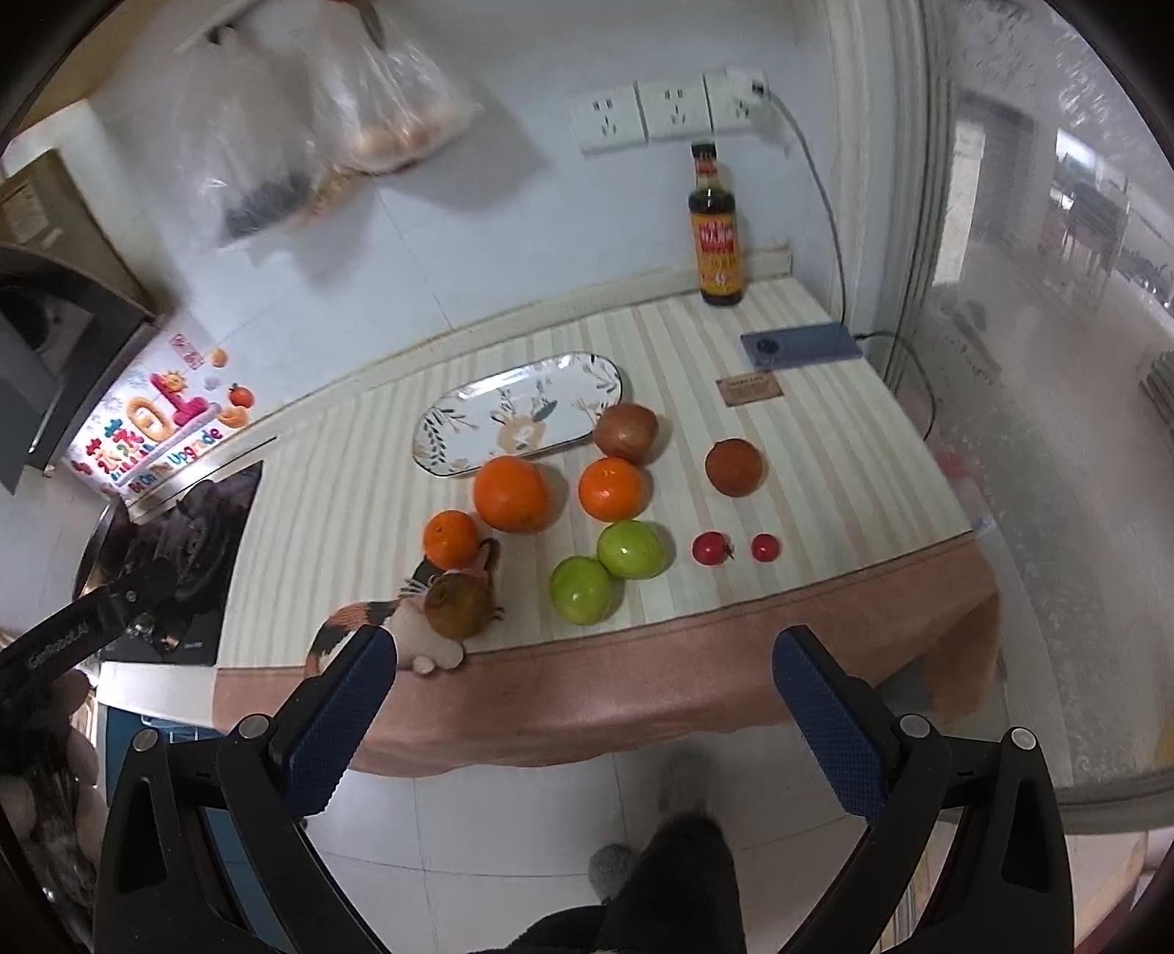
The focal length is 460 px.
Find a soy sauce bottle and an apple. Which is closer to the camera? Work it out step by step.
Soy sauce bottle: pixel (711, 203), depth ≈ 48.0 cm
Apple: pixel (580, 584), depth ≈ 38.8 cm
Compare the depths: 38.8 < 48.0
Answer: apple
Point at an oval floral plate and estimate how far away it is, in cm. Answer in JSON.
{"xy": [544, 405], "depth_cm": 57.2}
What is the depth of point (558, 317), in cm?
66.8
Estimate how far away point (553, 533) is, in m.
0.474
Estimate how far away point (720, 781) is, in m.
0.913
